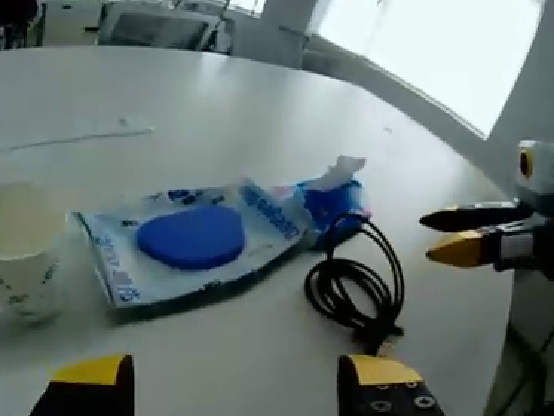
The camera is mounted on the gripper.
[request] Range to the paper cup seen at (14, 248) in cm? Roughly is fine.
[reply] Looking through the camera, the paper cup seen at (14, 248) is about 14 cm away.
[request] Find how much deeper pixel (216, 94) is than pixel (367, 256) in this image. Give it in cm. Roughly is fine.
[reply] The depth of pixel (216, 94) minus the depth of pixel (367, 256) comes out to 26 cm.
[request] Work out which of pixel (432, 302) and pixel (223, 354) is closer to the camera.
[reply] In this photo, of pixel (432, 302) and pixel (223, 354), the one closer to the camera is pixel (223, 354).
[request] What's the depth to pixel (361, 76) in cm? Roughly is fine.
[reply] The camera is separated from pixel (361, 76) by 239 cm.
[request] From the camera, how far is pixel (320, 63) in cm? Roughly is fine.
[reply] As far as I can tell, pixel (320, 63) is 256 cm from the camera.
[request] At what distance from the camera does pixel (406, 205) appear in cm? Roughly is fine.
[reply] The camera is separated from pixel (406, 205) by 53 cm.
